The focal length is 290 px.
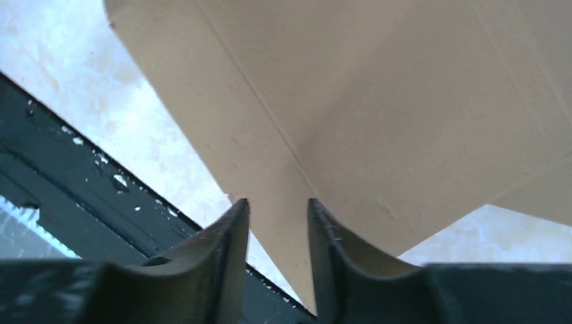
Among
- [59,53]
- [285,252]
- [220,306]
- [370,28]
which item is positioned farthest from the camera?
[59,53]

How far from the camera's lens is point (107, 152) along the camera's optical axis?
31.1cm

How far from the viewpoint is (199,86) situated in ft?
0.67

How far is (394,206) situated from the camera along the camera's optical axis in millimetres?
212

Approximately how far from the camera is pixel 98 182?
0.32 meters

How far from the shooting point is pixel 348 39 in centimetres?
19.6

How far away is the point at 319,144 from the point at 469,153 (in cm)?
10.7

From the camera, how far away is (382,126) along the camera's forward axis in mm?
204

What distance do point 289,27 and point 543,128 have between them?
19.3 centimetres

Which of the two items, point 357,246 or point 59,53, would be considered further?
point 59,53

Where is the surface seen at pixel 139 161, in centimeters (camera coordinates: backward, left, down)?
(-30.9, 15.6, -0.3)

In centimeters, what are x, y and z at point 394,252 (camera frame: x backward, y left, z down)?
(-21.7, -8.1, 6.6)

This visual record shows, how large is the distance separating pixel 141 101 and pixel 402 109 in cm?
24.9

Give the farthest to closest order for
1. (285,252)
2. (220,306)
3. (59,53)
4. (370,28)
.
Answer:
(59,53), (285,252), (370,28), (220,306)

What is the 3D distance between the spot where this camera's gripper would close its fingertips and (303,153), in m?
0.07

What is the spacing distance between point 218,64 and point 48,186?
0.867 feet

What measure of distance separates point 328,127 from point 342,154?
0.85 inches

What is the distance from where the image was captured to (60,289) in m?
0.03

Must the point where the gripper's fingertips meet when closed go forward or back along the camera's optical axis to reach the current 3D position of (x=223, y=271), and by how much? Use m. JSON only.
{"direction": "back", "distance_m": 0.065}

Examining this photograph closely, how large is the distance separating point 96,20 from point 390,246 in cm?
34.3

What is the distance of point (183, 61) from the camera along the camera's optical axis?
0.20m

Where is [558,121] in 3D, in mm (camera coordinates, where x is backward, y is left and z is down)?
(-205, -194, -30)

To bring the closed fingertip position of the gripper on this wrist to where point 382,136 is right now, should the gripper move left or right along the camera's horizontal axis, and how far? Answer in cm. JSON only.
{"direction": "right", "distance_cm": 7.2}

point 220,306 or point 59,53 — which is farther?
point 59,53

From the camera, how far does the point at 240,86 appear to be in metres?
0.20

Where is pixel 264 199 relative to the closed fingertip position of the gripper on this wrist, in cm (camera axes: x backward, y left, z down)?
(-6.7, 1.2, 0.6)

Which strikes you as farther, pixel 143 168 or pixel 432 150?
pixel 143 168
